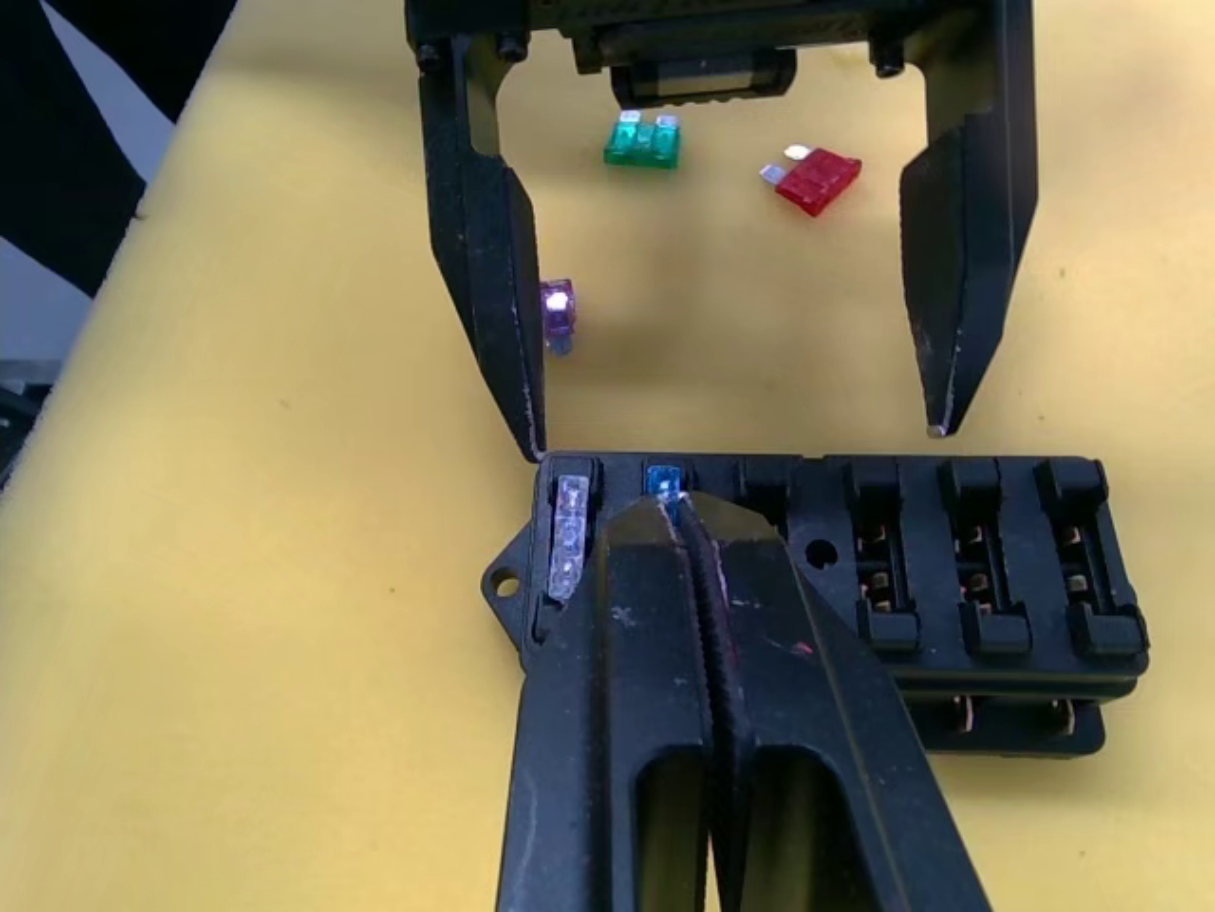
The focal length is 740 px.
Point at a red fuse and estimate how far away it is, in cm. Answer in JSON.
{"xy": [817, 181], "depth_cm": 17.9}
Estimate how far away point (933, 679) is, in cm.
10.9
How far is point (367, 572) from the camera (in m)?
0.145
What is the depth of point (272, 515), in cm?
15.1
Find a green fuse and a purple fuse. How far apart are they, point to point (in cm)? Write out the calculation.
Green fuse: at (640, 141), depth ≈ 18.8 cm
Purple fuse: at (557, 312), depth ≈ 16.2 cm
Gap in the image plane ≈ 5.2 cm
Depth gap = 18.8 - 16.2 = 2.6 cm
Total distance = sqrt(gap in the image plane^2 + depth gap^2) = sqrt(5.2^2 + 2.6^2) = 5.8 cm
